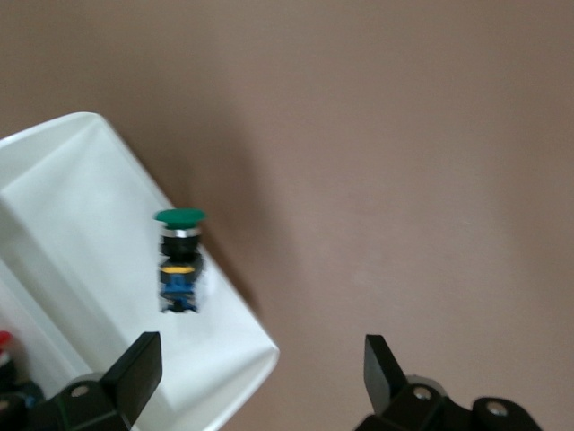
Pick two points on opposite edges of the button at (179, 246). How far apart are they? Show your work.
Real size ≈ 8.1 cm
Endpoints: (179, 208), (179, 312)
Size in the image = 312 − 208 = 104 px
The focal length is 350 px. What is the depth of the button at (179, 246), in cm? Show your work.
Distance = focal length × real size ÷ size in the image = 350 × 8.1 ÷ 104 = 27.3 cm
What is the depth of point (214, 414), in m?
0.281
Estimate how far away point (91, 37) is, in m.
0.363
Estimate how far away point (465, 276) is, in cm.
38.6
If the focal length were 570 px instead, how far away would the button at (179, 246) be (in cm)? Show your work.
Distance = focal length × real size ÷ size in the image = 570 × 8.1 ÷ 104 = 44.4 cm
